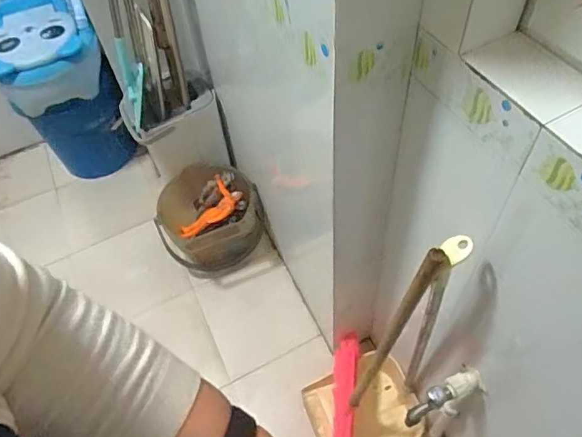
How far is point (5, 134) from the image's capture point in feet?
5.367

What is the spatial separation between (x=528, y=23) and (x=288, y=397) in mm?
1026

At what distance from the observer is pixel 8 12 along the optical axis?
1.240m

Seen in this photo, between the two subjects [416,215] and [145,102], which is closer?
[416,215]

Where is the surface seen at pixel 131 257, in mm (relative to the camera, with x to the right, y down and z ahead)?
(-480, 117, 1479)

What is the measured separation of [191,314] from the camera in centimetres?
136.1

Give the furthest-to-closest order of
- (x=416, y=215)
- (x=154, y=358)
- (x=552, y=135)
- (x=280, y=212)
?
(x=280, y=212) > (x=416, y=215) > (x=552, y=135) > (x=154, y=358)

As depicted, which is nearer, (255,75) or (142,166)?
(255,75)

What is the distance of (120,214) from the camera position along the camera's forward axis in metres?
1.719

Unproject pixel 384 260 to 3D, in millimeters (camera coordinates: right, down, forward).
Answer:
(182, 81, 954)

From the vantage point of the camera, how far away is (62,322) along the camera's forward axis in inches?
13.10

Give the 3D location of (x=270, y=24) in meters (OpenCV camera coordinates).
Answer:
(-0.049, -0.456, 1.117)

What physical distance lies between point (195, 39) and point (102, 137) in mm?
555

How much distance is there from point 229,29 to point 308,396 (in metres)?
0.918

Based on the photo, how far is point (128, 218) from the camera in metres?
1.718

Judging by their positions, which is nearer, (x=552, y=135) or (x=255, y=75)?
(x=552, y=135)

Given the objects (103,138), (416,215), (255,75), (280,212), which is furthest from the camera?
(103,138)

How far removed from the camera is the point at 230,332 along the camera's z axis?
134.4 centimetres

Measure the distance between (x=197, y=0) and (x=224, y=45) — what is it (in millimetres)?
139

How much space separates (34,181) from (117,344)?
1.652 metres

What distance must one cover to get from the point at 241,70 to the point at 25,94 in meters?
0.678

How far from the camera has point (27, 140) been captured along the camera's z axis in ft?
5.449

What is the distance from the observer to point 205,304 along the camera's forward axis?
1405 millimetres
